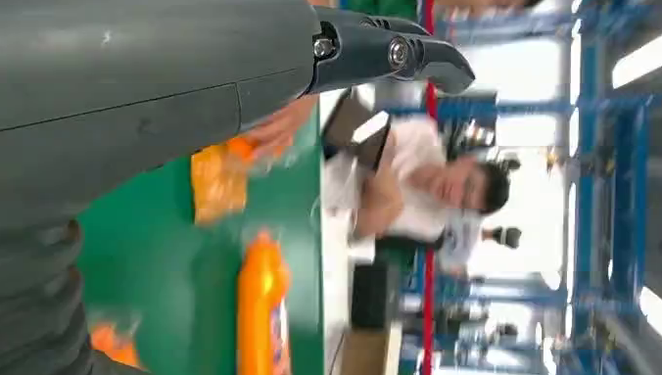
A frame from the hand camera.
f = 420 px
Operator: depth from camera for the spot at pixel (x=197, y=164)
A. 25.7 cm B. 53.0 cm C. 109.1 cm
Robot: B.
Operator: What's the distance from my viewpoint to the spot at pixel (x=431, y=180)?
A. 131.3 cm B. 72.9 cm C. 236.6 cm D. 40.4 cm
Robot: A.
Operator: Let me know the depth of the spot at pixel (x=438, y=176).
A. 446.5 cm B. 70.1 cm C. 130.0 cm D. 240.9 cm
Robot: C.
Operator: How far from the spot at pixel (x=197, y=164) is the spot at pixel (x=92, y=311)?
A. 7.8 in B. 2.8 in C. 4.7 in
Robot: A.
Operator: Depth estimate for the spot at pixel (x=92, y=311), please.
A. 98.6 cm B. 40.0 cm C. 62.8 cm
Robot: B.
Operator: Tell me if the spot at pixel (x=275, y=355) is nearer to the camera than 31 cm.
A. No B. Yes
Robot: A.
